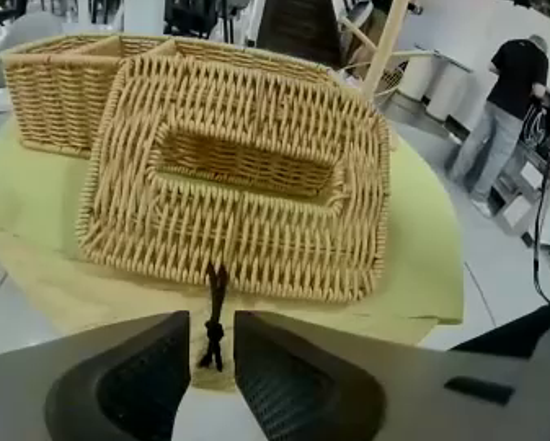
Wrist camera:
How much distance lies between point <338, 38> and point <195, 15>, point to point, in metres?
2.98 m

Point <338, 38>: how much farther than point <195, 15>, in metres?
2.06 m

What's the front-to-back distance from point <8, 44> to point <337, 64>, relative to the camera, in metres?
2.86 m

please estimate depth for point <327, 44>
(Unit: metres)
3.32 m

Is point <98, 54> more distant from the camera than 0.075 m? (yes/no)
yes

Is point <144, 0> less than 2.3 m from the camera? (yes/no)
yes

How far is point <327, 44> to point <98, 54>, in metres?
4.16 m

